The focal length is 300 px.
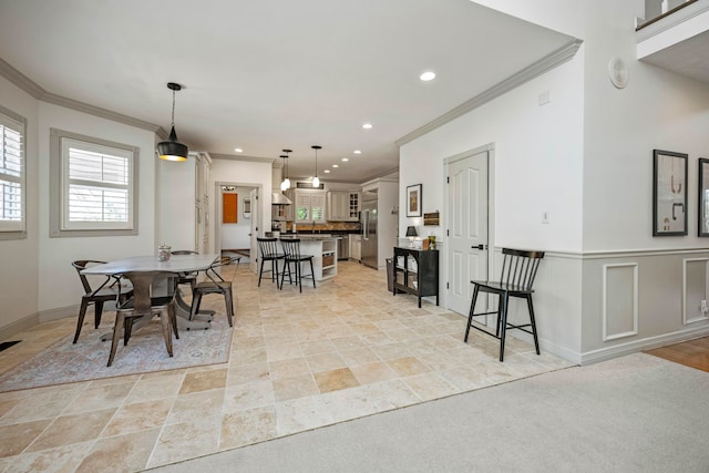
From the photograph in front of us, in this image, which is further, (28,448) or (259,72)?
(259,72)

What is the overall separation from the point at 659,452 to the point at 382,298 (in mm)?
3408

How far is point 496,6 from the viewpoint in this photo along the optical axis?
2.11 meters

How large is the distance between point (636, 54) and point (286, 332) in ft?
14.0

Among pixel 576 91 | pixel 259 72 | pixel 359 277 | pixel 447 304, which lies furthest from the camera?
pixel 359 277

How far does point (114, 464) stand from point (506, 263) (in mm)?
3392

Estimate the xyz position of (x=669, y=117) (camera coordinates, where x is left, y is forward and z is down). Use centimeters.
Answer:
(-300, 286, -113)

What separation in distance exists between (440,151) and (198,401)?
3978mm

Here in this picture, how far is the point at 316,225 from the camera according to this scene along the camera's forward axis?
9.53 m

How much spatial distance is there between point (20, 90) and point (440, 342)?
16.7 feet

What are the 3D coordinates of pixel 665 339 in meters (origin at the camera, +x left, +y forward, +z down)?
(-3.00, 2.90, 1.00)

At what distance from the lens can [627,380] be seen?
2.28m

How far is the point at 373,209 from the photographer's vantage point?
799cm

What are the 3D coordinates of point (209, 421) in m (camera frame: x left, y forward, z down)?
(0.86, 1.78, 1.10)

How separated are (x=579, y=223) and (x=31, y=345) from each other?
5123 millimetres

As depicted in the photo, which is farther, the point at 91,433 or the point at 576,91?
the point at 576,91

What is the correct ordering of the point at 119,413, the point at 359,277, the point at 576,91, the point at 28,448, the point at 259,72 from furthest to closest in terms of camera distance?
the point at 359,277
the point at 259,72
the point at 576,91
the point at 119,413
the point at 28,448

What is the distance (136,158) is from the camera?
441cm

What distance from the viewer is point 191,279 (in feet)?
11.4

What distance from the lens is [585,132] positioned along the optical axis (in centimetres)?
248

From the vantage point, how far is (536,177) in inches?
113

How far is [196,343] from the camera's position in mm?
2908

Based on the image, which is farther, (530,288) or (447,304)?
(447,304)
